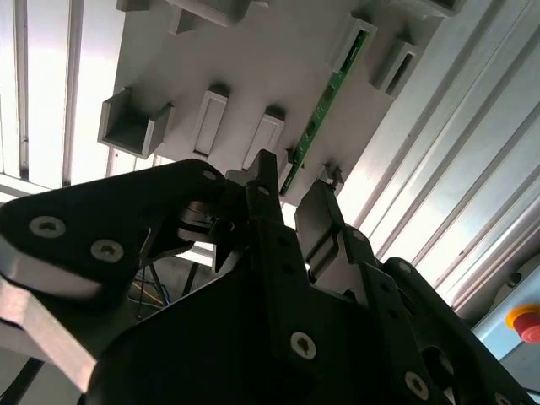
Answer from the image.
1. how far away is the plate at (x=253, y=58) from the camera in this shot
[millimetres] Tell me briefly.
The plate at (x=253, y=58) lies at roughly 247mm from the camera.
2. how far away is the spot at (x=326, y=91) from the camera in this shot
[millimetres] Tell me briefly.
The spot at (x=326, y=91) lies at roughly 250mm from the camera.
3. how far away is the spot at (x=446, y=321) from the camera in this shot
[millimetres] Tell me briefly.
The spot at (x=446, y=321) lies at roughly 101mm from the camera.
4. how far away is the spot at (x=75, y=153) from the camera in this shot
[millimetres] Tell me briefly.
The spot at (x=75, y=153) lies at roughly 303mm from the camera.
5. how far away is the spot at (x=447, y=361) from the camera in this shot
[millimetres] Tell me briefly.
The spot at (x=447, y=361) lies at roughly 94mm from the camera.
